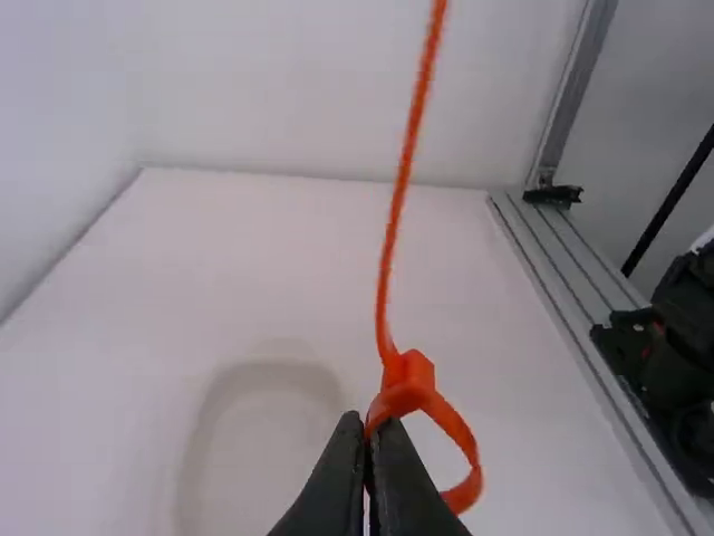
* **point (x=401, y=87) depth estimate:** 77.8 cm
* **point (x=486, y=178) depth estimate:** 88.8 cm
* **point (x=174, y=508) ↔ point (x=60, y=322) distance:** 28.6 cm
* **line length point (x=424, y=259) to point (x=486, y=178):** 31.9 cm
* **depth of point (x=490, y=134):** 83.3 cm
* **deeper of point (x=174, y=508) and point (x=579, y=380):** Point (x=579, y=380)
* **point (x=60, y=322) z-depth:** 49.6 cm
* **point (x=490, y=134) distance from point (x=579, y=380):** 51.3 cm
